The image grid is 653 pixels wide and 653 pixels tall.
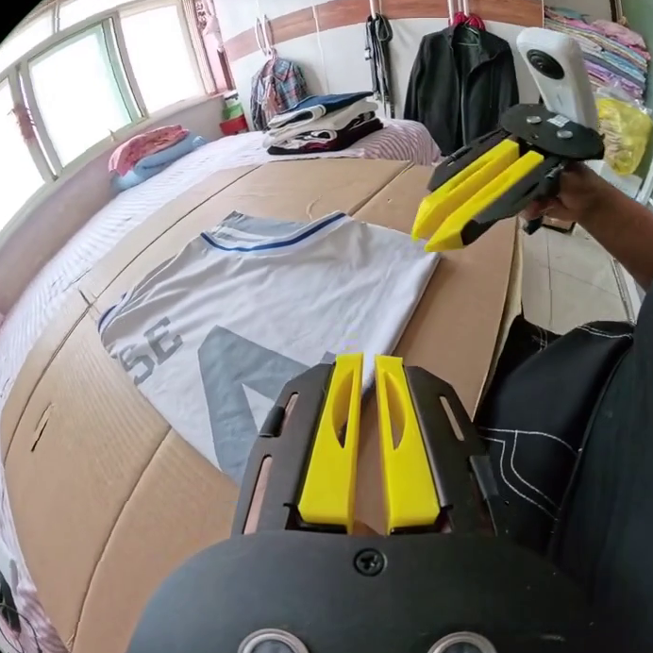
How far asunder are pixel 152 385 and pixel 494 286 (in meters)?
0.524

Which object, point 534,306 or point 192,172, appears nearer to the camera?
point 534,306

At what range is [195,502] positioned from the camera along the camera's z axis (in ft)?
0.784

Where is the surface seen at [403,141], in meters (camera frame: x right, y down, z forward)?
(0.334, -0.897, 1.074)

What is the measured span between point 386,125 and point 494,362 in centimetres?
144.7

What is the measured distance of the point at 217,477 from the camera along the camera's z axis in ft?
0.830

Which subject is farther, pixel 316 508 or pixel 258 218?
pixel 258 218

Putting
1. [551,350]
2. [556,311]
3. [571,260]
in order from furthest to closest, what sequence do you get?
1. [571,260]
2. [556,311]
3. [551,350]

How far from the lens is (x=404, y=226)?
47.0cm

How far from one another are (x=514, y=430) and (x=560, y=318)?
1357mm

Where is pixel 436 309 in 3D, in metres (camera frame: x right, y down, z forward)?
(0.145, -0.026, 0.333)

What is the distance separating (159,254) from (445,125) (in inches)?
83.94

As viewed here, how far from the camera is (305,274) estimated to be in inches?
16.29

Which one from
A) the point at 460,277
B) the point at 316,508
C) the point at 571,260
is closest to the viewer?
the point at 316,508

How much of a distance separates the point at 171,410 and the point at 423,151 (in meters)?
1.558

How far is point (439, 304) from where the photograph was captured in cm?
33.7

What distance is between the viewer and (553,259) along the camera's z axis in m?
1.364

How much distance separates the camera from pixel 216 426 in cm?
28.5

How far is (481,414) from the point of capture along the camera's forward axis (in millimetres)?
257

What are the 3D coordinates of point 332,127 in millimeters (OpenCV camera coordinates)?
(0, -776, 886)

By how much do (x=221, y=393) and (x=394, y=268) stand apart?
295 millimetres

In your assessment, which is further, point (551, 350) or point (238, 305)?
point (238, 305)

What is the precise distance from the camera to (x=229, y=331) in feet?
1.229
